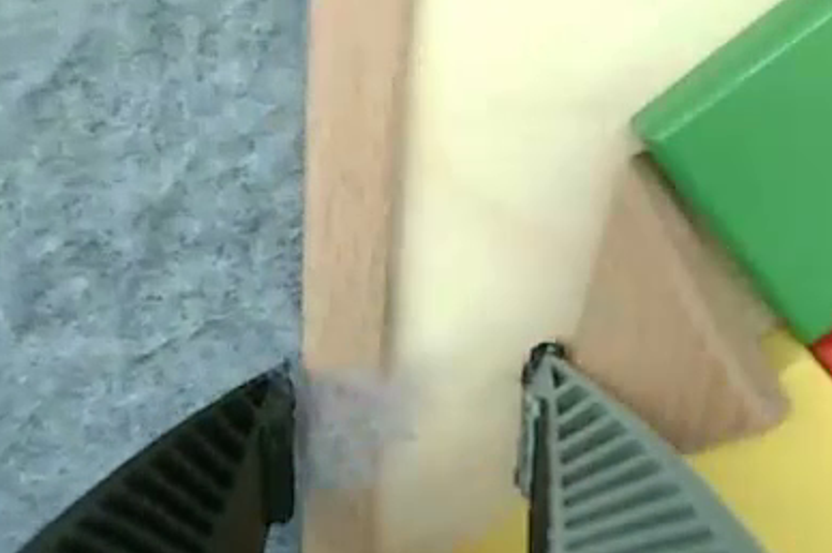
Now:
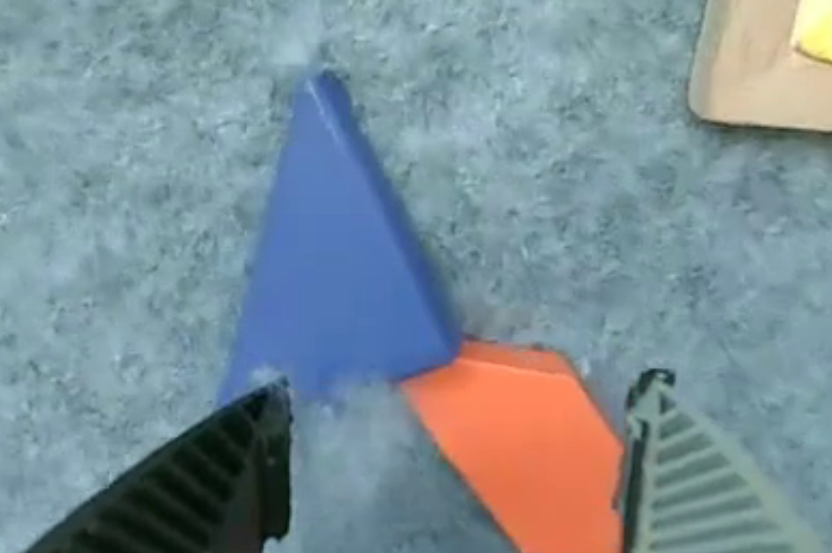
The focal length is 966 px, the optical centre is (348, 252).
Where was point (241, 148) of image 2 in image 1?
out of view
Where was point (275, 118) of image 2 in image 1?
out of view
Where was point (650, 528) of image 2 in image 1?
on the gripper
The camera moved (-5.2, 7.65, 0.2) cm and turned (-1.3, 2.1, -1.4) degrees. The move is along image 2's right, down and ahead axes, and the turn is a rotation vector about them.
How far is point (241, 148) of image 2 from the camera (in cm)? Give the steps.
Match in image 1: out of view, so can't triangulate
Depth by eye ~ 14.8 cm
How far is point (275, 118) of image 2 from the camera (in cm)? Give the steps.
Match in image 1: out of view, so can't triangulate
Depth by eye ~ 14.7 cm
